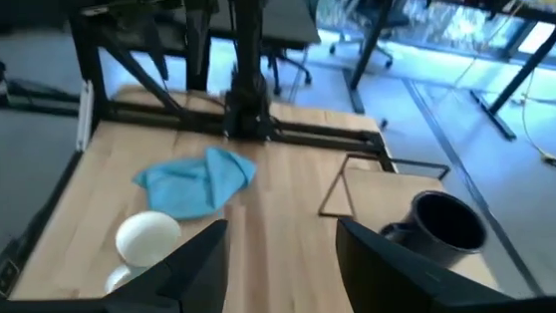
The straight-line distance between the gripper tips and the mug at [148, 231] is 44 centimeters.
